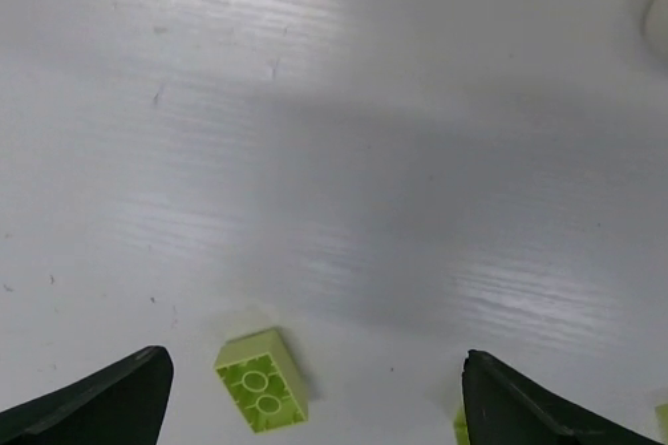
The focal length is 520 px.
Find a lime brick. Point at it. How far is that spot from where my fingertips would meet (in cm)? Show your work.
Where the fingertips would meet: pixel (308, 360), depth ≈ 14.9 cm
Lime brick: pixel (256, 371), depth ≈ 25.8 cm
Ahead = object depth - fingertip depth = 25.8 - 14.9 = 10.9 cm
Right of the fingertips ≈ -3.0 cm
Down from the fingertips ≈ 1.7 cm
Total distance = √(ahead² + right² + down²) = √(10.9² + (-3.0)² + 1.7²) = 11.4 cm
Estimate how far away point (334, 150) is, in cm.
22.2
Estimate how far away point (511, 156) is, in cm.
21.8
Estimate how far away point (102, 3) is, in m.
0.20
